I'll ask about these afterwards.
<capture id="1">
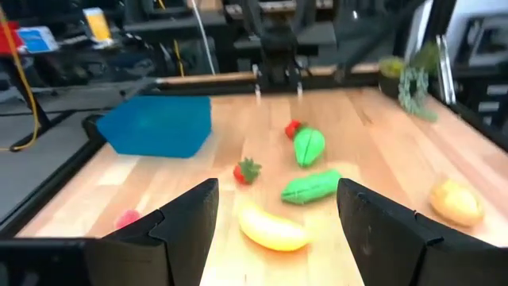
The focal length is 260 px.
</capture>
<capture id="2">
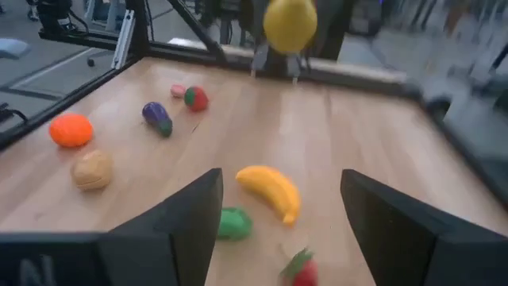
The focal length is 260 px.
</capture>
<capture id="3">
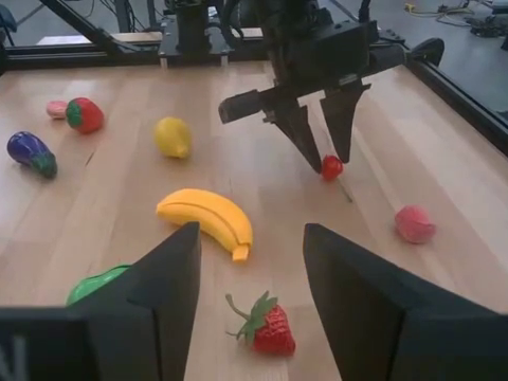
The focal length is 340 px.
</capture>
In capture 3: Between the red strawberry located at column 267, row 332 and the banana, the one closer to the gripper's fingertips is the red strawberry.
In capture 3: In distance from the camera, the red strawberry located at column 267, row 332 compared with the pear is closer.
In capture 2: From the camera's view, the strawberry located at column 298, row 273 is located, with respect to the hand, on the right.
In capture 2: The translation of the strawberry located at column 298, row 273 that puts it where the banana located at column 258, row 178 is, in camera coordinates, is 3.6cm left, 7.6cm up and 9.2cm forward.
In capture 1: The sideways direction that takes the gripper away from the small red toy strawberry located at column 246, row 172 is right.
